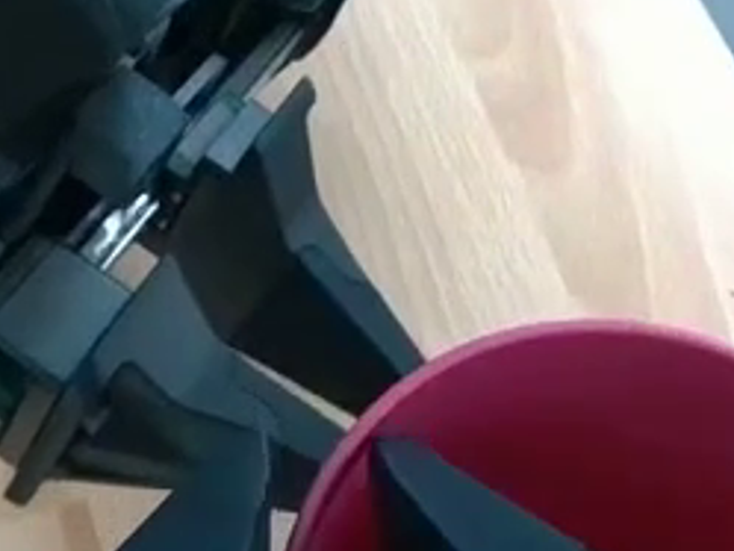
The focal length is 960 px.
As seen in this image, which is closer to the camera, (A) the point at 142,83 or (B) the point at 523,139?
(A) the point at 142,83

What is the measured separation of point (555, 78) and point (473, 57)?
0.080 feet

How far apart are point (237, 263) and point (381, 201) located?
83mm

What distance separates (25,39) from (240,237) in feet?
0.190

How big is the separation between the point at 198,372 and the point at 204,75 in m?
0.057

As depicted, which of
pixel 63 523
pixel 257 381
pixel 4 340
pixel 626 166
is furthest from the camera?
pixel 63 523

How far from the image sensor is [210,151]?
6.97 inches

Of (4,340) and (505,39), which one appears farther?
(505,39)

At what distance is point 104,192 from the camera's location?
0.150 meters

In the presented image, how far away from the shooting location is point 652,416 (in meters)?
0.122

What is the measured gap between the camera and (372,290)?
0.630ft

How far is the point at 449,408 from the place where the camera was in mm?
113

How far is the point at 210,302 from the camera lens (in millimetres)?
192

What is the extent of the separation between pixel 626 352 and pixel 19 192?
94 millimetres

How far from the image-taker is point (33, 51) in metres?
0.144

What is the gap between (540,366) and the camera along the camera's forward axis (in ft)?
0.380

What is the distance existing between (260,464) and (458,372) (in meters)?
0.029

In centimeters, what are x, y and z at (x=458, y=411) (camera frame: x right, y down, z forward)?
(1.0, 1.6, 11.4)

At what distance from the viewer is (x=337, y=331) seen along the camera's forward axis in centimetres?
18.9

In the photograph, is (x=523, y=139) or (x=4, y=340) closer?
(x=4, y=340)

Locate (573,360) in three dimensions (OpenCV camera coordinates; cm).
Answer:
(2.4, 1.0, 11.7)

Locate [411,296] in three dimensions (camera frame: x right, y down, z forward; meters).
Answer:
(0.011, 0.006, 0.253)

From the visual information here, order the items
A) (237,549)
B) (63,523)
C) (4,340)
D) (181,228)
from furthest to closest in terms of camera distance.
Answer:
1. (63,523)
2. (181,228)
3. (4,340)
4. (237,549)
